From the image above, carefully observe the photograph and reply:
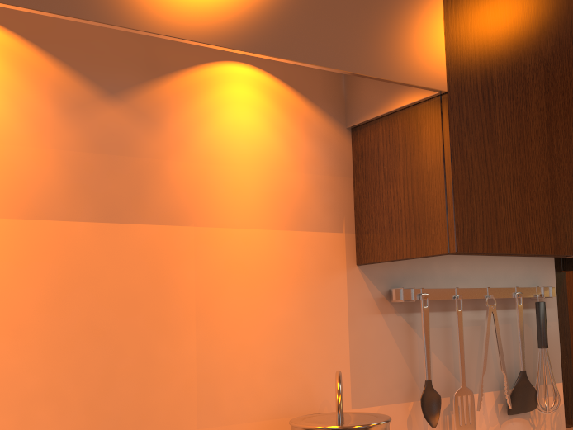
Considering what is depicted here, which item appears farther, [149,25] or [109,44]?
[109,44]

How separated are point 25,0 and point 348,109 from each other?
2.62ft

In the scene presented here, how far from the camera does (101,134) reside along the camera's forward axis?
133 cm

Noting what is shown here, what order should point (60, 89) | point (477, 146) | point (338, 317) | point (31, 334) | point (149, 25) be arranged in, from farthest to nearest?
point (338, 317) → point (477, 146) → point (60, 89) → point (31, 334) → point (149, 25)

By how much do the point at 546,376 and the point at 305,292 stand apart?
778mm

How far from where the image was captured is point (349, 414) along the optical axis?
1395mm

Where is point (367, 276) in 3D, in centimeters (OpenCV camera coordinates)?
(18, 13, 160)

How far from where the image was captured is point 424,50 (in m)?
1.35

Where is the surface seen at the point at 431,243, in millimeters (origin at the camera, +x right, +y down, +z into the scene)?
(278, 55, 1390)

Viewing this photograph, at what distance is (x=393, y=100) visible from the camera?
1.49 meters

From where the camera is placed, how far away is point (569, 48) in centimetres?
159

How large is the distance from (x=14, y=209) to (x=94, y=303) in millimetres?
205

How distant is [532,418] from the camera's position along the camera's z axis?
5.97 feet

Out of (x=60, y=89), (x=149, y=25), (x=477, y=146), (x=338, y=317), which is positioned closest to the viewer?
(x=149, y=25)

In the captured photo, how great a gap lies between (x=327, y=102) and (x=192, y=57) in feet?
1.05

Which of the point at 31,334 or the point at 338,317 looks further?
the point at 338,317

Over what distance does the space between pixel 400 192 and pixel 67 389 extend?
2.38 feet

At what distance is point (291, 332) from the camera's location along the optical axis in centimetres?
148

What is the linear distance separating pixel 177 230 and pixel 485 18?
2.42 ft

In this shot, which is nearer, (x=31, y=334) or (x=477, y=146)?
(x=31, y=334)

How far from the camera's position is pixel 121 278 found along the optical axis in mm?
1315

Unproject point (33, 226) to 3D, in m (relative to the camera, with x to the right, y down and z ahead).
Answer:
(-0.42, 0.02, 1.25)

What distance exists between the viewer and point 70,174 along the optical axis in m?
1.29
